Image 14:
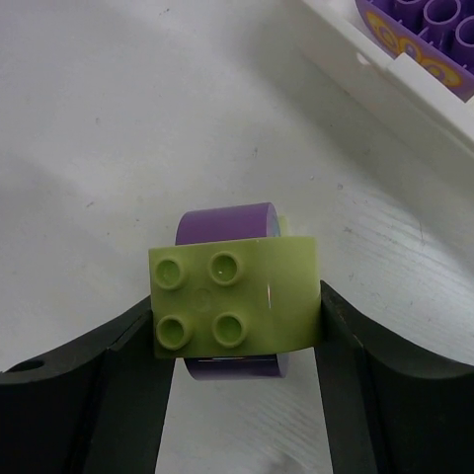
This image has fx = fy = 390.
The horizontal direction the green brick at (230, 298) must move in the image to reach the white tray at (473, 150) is right.
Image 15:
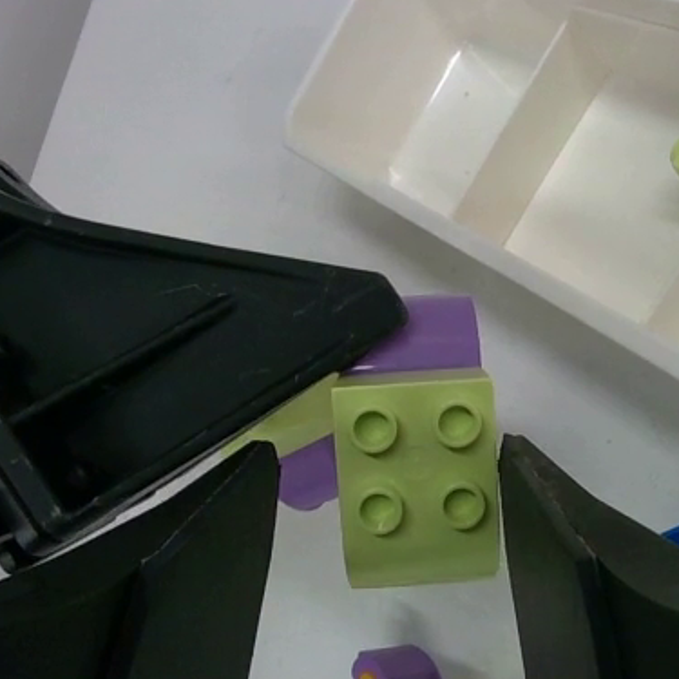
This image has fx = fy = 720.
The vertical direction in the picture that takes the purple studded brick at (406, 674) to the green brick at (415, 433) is up.
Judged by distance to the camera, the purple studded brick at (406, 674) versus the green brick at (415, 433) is farther.
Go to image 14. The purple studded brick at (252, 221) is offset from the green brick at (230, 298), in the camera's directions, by 0.6 centimeters to the right, 2.2 centimeters up and 2.0 centimeters forward.
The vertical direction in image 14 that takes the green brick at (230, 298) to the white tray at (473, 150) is up.
